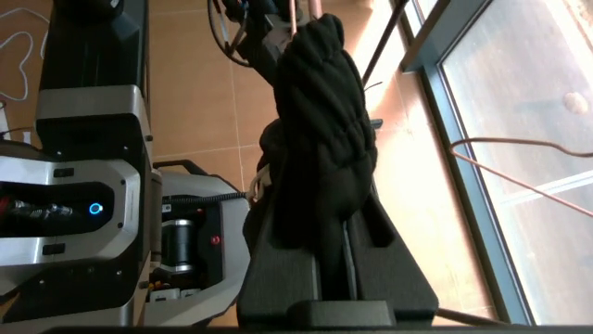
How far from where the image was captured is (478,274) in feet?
4.130

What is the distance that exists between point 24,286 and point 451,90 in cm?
163.7

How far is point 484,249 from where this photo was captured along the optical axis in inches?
49.77

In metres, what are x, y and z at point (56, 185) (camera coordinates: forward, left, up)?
(0.411, 0.332, -0.024)

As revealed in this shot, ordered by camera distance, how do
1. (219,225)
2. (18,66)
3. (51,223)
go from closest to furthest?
(51,223) → (219,225) → (18,66)

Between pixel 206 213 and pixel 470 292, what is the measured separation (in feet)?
3.655

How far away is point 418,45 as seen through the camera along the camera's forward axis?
4.556 ft

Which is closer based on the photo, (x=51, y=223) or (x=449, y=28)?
(x=51, y=223)

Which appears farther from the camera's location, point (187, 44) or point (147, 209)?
point (187, 44)

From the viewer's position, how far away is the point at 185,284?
3.301 feet

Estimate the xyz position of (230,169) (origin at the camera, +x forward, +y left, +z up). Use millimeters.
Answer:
(1308, 282, -7)

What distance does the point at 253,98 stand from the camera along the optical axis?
1.412 m

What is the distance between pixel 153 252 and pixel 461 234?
49.91 inches

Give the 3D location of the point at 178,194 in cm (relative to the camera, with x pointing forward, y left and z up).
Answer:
(102.0, 39.8, -9.1)

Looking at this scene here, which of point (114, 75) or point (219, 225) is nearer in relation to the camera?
point (114, 75)

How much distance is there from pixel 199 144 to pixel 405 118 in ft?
3.198

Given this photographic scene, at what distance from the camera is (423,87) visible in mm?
1497

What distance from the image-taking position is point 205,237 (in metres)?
0.976

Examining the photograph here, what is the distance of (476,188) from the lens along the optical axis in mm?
1345

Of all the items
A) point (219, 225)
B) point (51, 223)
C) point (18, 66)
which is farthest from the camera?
point (18, 66)

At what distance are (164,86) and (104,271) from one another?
47.08 inches

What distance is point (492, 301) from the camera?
1224 millimetres

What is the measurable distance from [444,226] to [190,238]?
1.053 m
